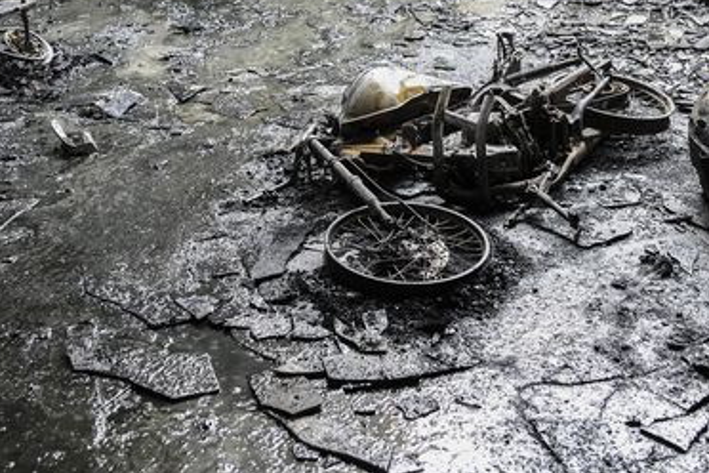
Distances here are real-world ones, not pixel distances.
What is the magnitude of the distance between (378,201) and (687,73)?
3557 mm

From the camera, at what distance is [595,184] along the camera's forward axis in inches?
209

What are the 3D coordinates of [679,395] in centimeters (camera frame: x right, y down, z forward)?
(128, 62, 359)

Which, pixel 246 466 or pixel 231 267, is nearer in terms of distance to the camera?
pixel 246 466

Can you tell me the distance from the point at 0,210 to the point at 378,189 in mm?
2254

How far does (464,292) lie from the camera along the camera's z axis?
4263 millimetres

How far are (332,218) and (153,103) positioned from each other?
2.57m

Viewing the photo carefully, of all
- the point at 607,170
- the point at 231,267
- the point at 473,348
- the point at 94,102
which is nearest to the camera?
the point at 473,348

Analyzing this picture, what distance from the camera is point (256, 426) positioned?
352cm

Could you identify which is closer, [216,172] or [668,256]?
[668,256]

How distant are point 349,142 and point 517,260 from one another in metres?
1.36

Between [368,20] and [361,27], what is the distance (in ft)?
0.94

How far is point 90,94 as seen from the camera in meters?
7.12

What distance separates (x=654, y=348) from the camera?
12.7ft

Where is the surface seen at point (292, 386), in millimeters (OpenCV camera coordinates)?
(-255, 610, 3725)

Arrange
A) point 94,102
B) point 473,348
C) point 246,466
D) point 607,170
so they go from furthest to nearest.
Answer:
1. point 94,102
2. point 607,170
3. point 473,348
4. point 246,466

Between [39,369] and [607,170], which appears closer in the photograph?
[39,369]

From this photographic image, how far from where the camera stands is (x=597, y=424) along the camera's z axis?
346 centimetres

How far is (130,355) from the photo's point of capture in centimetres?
393

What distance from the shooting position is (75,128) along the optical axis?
6407 millimetres

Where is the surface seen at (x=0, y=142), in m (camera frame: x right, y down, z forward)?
(-2.49, -0.67, 6.25)

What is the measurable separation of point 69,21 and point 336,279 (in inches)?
240

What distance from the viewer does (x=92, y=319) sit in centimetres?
421
